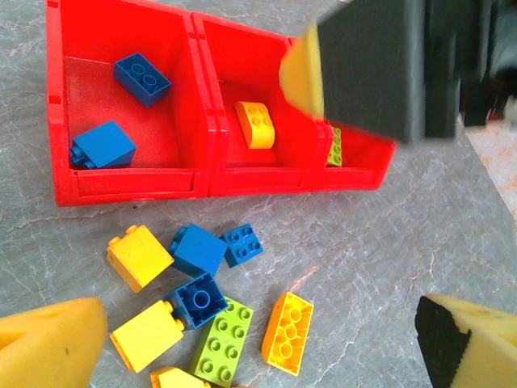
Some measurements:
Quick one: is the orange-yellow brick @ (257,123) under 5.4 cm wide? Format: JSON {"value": true}
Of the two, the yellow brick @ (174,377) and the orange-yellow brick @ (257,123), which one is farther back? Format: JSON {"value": "orange-yellow brick"}
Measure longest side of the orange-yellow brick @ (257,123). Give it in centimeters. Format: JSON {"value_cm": 5.9}
